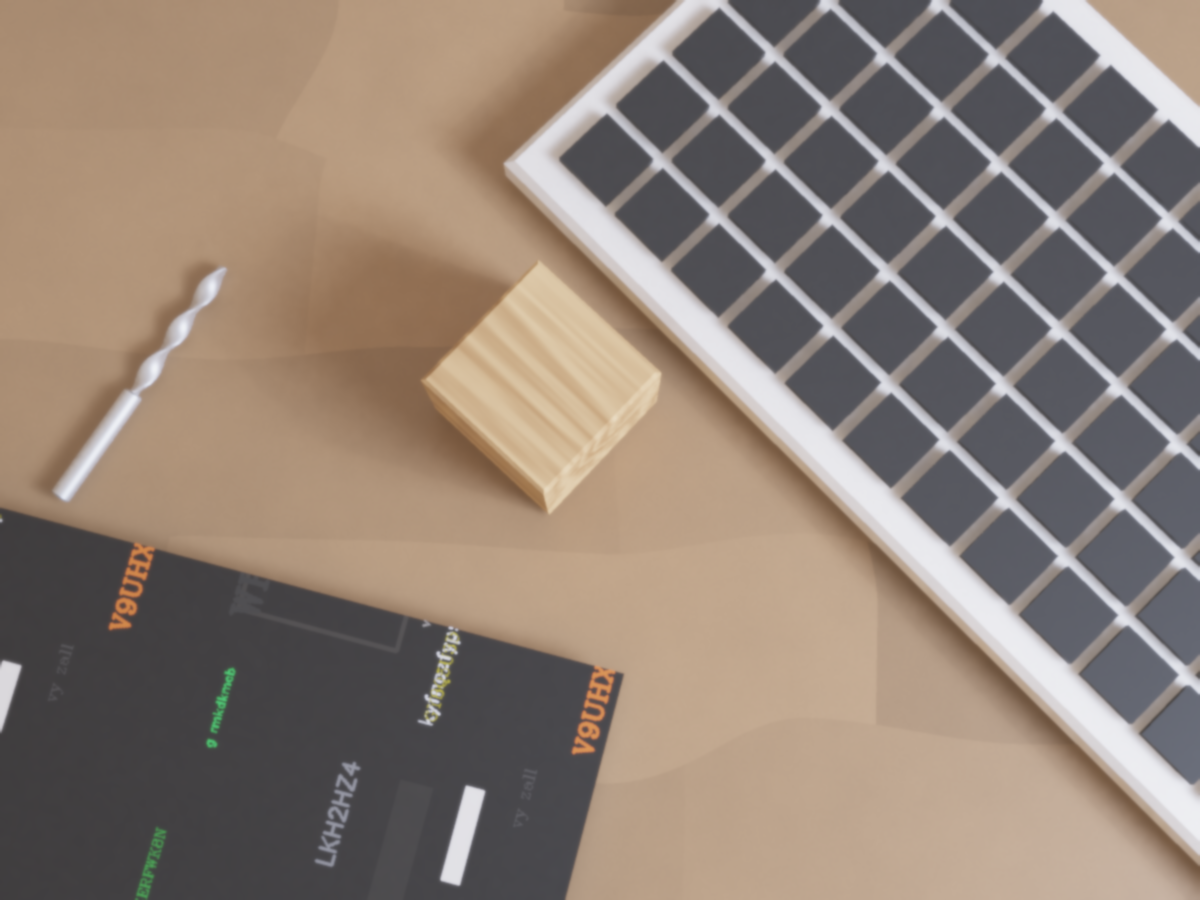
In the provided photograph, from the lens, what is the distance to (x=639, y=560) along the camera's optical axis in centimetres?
43.8

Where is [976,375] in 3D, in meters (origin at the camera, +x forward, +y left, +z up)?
(0.427, -0.088, 0.017)

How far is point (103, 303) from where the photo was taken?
44.8cm

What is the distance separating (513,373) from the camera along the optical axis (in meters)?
0.41

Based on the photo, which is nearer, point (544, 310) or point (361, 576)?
point (544, 310)

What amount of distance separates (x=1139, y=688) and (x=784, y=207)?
0.14m

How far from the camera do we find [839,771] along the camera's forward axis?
43.0cm

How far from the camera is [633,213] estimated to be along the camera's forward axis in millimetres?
433

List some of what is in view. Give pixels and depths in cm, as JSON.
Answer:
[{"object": "cube", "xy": [543, 386], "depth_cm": 40.6}]

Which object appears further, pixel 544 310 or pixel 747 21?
pixel 747 21

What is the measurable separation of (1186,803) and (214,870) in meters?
0.22

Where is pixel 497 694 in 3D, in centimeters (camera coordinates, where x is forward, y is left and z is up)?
(42.3, 2.4, -5.7)

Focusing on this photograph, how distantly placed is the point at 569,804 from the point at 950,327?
14.3cm

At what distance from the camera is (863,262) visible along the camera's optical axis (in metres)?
0.43

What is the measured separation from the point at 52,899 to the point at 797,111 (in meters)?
0.25

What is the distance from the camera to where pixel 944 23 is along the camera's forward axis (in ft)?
1.45

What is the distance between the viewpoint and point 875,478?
0.43 meters
